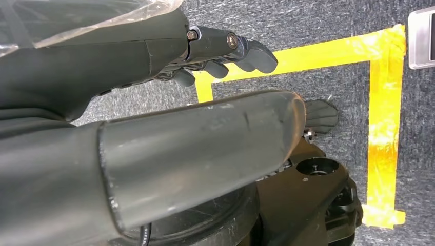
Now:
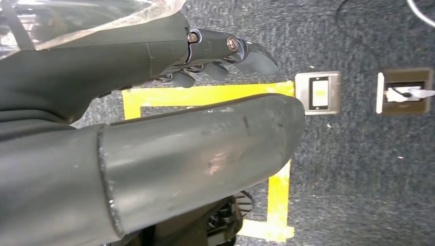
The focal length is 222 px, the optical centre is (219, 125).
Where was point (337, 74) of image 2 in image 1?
out of view
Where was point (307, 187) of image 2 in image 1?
[425, 164]
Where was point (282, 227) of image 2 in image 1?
[388, 211]
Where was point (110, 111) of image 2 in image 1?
[183, 92]
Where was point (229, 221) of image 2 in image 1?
[348, 209]
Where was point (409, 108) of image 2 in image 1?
out of view
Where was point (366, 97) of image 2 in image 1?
out of view
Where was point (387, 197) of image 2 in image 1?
out of view
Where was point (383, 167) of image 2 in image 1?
out of view
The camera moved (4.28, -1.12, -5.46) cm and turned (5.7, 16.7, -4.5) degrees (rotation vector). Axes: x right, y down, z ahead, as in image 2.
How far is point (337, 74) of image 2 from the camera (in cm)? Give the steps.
Same point in image 1: out of view, so can't triangulate
Depth by eye ≈ 61.1 cm
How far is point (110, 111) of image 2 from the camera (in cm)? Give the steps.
Same point in image 1: (183, 92)
Lens distortion: small
Corrected for the turn = (183, 92) rotated by (-5.7, -16.7, 4.5) degrees = (114, 107)
Parallax in x = 114 - 110 = 4 px, too small to triangulate
Depth by eye ≈ 78.9 cm
